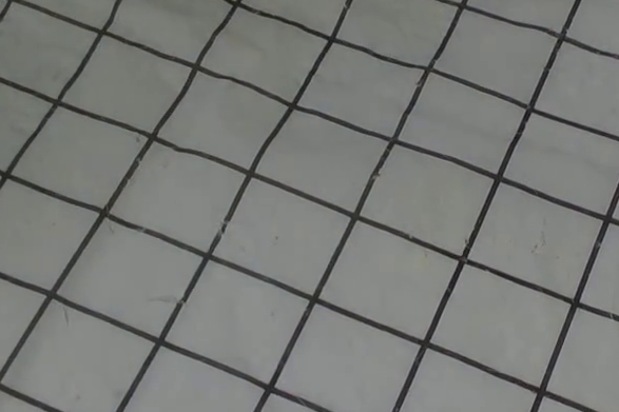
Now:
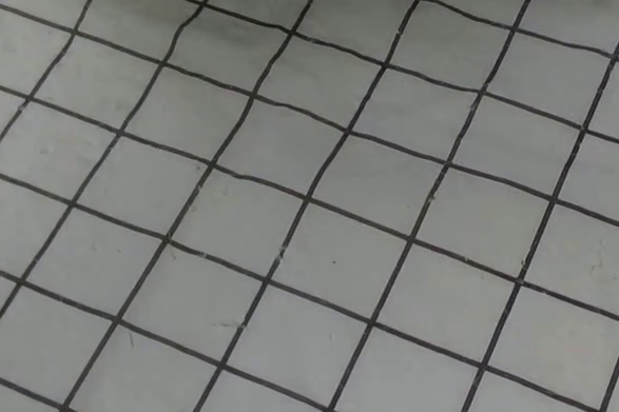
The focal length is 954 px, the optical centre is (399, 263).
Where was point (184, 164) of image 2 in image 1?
[123, 136]
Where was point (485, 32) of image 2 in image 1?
[433, 8]
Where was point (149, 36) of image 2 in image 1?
[88, 4]
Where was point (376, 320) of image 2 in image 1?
[319, 297]
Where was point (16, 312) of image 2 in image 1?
out of view
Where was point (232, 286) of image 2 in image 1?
[172, 261]
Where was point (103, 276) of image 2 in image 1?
[38, 250]
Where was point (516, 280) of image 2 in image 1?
[459, 258]
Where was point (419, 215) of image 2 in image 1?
[363, 192]
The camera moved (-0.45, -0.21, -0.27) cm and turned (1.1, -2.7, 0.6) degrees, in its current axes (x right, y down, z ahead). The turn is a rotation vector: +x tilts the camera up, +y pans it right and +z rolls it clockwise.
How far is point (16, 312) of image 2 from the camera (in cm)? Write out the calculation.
In image 1: out of view, so can't triangulate
Depth by eye: about 39.5 cm
